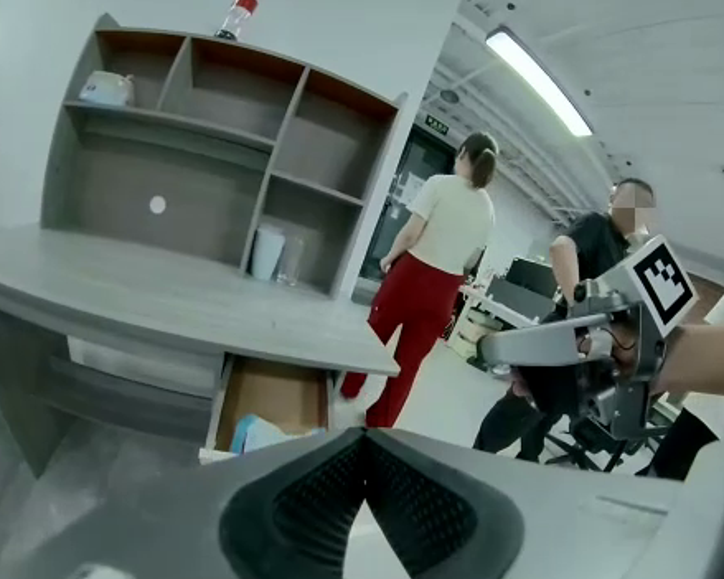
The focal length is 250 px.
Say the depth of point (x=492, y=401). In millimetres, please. About 1928 mm.
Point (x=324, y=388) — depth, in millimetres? I'd say 451 mm.
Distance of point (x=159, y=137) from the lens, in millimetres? I'd say 516 mm.
